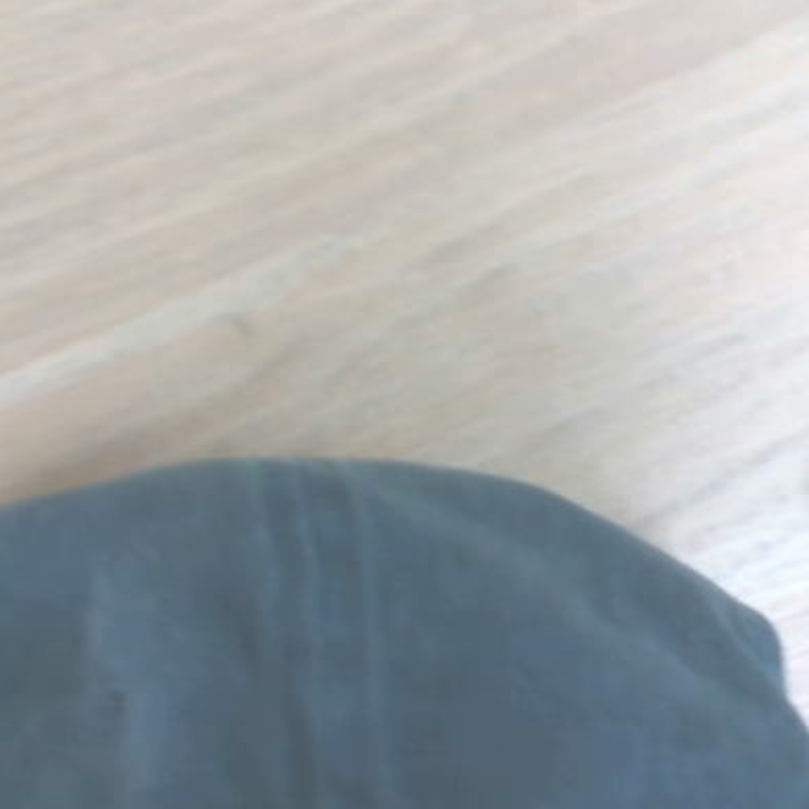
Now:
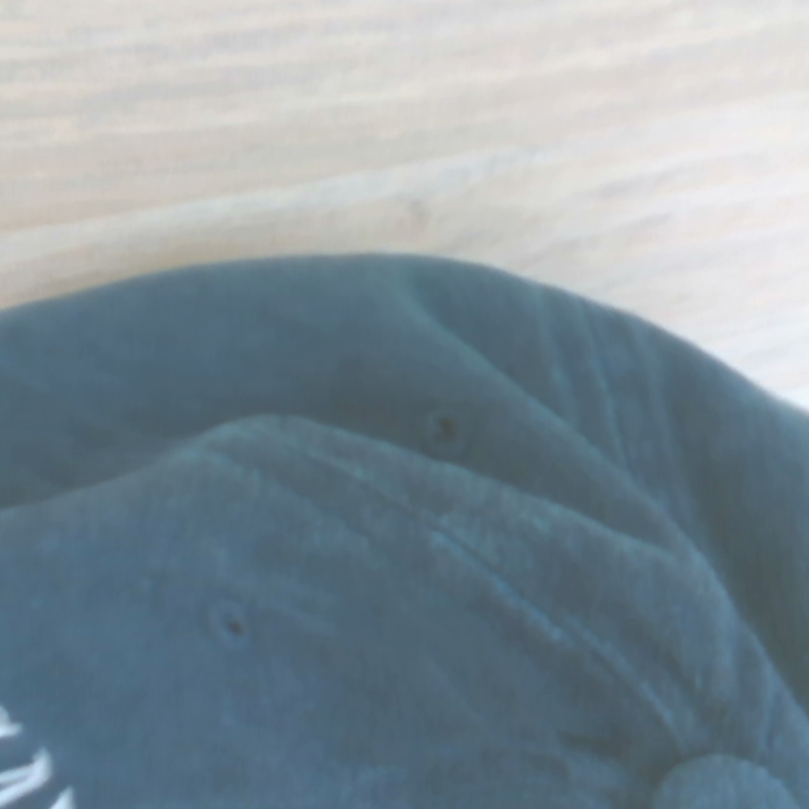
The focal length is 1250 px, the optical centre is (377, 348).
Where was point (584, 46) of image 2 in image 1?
[377, 108]
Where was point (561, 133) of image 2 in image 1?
[373, 207]
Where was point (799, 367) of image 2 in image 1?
[686, 392]
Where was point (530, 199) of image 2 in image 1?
[356, 285]
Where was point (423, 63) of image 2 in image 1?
[209, 170]
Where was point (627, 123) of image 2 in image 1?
[442, 178]
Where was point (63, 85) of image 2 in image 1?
out of view
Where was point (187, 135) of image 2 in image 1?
out of view
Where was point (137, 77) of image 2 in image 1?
out of view
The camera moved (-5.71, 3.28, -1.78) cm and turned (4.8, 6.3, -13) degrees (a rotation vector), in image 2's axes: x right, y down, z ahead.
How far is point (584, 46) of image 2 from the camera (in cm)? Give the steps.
Same point in image 1: (377, 108)
Lens distortion: small
With the camera's turn undone = (377, 108) rotated by (-4.8, -6.3, 13) degrees = (283, 204)
Disparity in x = 283 − 584 = -301 px
Pixels from centre = 283 − 377 = -94 px
Depth = (focal length × move right − pixels from centre × move ahead) / disparity = (1250 × (-5.71) − (-94) × (-1.78)) / (-301) = (-7137.5 − 167.32) / (-301) = -7304.82 / (-301) = 24.3 cm
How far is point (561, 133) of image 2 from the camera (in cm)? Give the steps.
Same point in image 1: (373, 207)
Lens distortion: small
With the camera's turn undone = (373, 207) rotated by (-4.8, -6.3, 13) degrees = (257, 298)
Disparity in x = 257 − 561 = -304 px
Pixels from centre = 257 − 377 = -120 px
Depth = (focal length × move right − pixels from centre × move ahead) / disparity = (1250 × (-5.71) − (-120) × (-1.78)) / (-304) = (-7137.5 − 213.6) / (-304) = -7351.1 / (-304) = 24.2 cm
